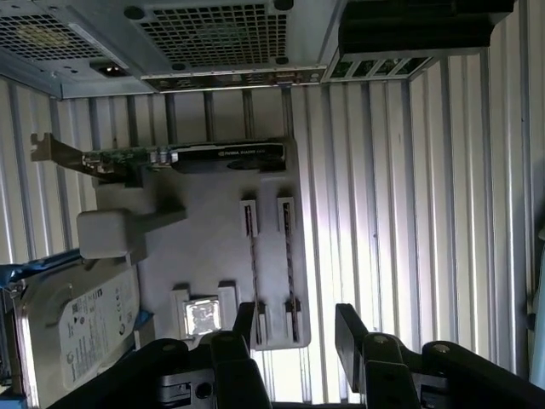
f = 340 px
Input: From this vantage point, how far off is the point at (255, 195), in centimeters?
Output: 33.3 centimetres
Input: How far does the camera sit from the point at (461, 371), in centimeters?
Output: 9.4 centimetres
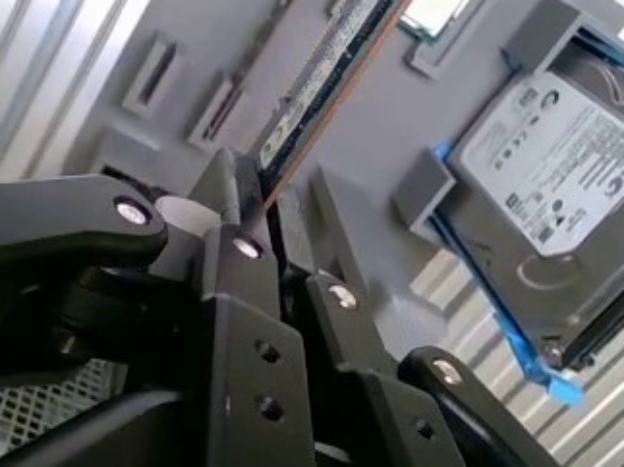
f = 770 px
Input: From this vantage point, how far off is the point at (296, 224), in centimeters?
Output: 14.2 centimetres
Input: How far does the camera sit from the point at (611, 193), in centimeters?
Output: 30.6 centimetres
